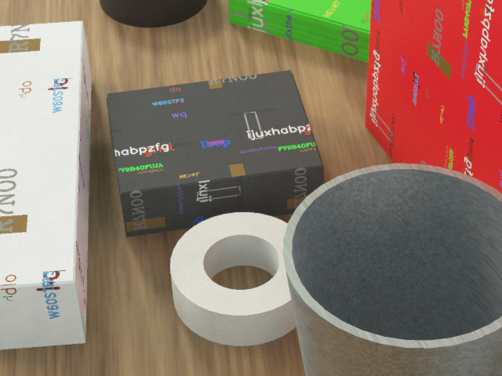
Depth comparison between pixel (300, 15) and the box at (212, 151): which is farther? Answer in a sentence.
Pixel (300, 15) is deeper.

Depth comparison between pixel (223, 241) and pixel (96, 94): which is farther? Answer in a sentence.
Pixel (96, 94) is deeper.

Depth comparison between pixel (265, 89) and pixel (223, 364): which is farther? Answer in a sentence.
Pixel (265, 89) is deeper.

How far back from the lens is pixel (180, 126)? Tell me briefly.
Maybe 57.0 cm.

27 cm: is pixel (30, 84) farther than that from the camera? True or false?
True.

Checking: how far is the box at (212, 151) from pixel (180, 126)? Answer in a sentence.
It comes to 2.3 cm.

